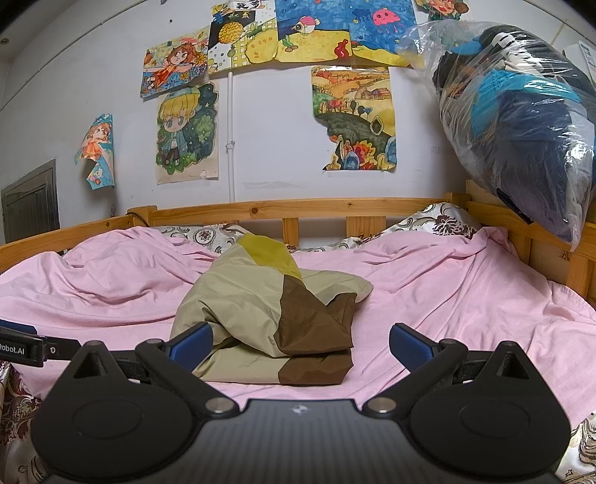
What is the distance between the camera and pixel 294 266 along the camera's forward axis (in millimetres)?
521

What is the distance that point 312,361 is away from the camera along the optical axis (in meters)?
0.315

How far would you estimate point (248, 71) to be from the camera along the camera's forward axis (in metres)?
0.766

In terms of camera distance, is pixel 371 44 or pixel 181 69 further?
pixel 181 69

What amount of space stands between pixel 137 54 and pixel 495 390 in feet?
4.461

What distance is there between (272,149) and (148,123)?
512mm

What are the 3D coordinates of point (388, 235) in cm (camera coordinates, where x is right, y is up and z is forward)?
(21.9, 5.9, 67.8)

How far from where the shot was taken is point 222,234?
2.589 feet

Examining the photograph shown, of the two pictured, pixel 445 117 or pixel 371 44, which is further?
pixel 371 44

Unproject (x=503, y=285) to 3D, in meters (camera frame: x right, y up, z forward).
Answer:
(0.361, -0.046, 0.401)

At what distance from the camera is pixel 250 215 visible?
82.1cm

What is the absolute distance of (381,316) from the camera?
0.457 m

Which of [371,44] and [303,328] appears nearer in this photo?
[303,328]

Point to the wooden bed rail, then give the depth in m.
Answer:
[316, 206], 0.792 m

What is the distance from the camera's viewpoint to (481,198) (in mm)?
643

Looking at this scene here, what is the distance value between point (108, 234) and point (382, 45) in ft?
3.327

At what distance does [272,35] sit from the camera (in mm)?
709

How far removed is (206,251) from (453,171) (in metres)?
0.798
